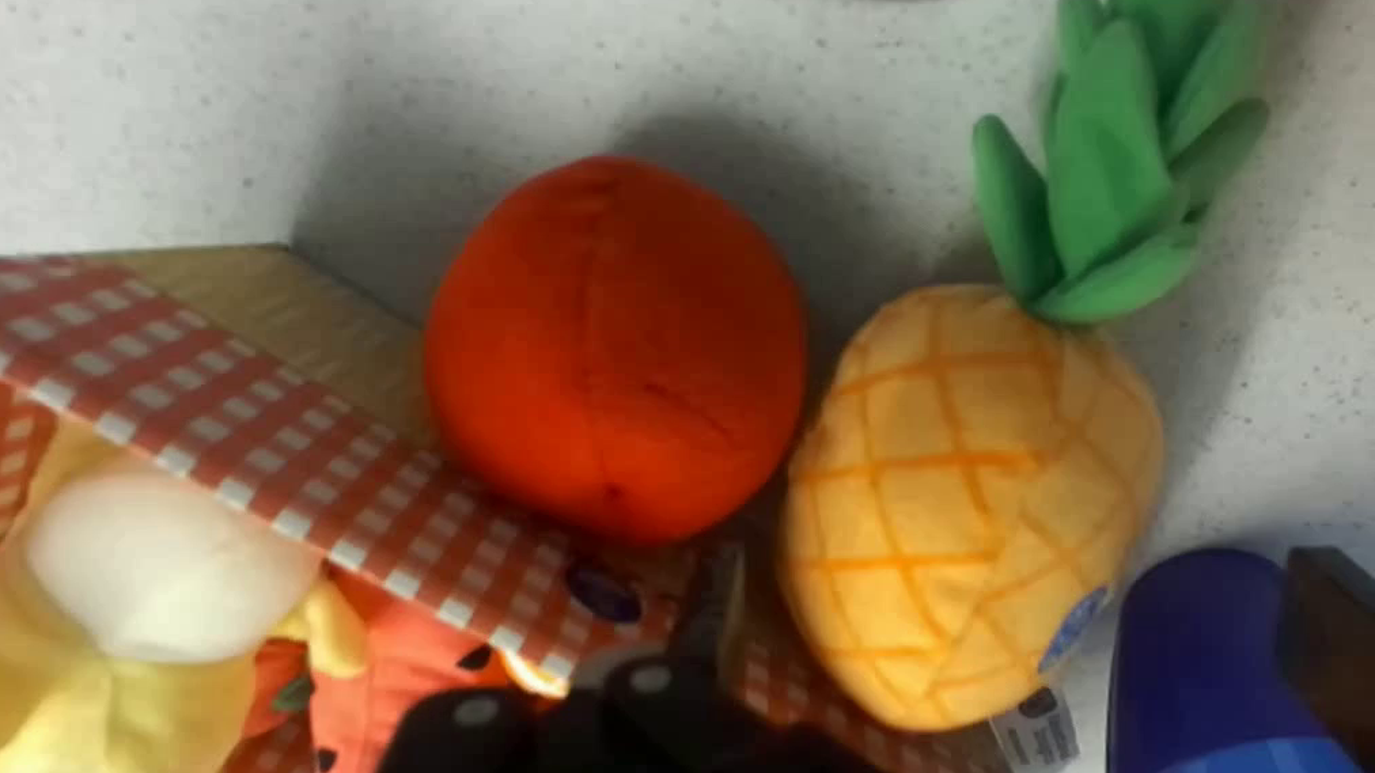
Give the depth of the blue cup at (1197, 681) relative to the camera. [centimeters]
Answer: It's roughly 22.2 cm from the lens.
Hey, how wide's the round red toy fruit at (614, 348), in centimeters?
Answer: About 7.7 cm.
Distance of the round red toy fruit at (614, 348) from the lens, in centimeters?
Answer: Looks like 18.6 cm.
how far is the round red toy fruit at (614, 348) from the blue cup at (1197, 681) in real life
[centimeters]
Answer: Best guess: 14.6 cm.
